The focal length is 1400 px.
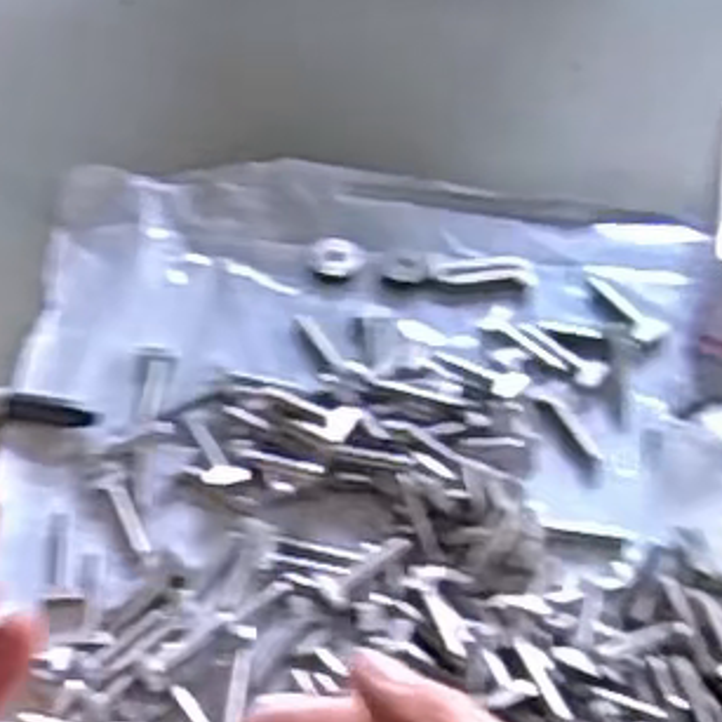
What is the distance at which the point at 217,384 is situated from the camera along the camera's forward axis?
83.4cm

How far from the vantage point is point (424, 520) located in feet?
2.557

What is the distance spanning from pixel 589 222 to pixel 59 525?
0.396 m

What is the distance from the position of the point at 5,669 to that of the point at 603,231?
2.195 ft

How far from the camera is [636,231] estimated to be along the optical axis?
0.921 meters

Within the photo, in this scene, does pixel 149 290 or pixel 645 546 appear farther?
pixel 149 290

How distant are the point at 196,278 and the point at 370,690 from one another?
22.05 inches

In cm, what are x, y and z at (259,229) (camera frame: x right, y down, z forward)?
(-6.6, -8.6, 90.8)

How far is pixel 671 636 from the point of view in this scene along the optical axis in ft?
2.425

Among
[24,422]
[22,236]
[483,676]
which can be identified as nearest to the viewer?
[483,676]

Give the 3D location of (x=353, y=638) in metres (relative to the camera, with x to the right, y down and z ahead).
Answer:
(-0.005, 0.143, 0.744)

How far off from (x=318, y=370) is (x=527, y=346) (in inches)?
5.01

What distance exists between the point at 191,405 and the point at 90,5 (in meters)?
0.383

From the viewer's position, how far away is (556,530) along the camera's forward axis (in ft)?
2.622

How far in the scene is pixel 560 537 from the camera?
2.612 ft

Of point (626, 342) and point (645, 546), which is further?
point (626, 342)

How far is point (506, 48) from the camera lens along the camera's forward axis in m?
1.014

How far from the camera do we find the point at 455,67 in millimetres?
1012

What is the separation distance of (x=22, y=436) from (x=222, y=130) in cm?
29.4

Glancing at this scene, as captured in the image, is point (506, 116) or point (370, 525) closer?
point (370, 525)

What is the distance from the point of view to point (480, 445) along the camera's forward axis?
802mm

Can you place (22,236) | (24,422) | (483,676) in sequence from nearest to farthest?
1. (483,676)
2. (24,422)
3. (22,236)

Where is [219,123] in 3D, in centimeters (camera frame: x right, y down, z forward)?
(-10.2, -17.2, 99.8)
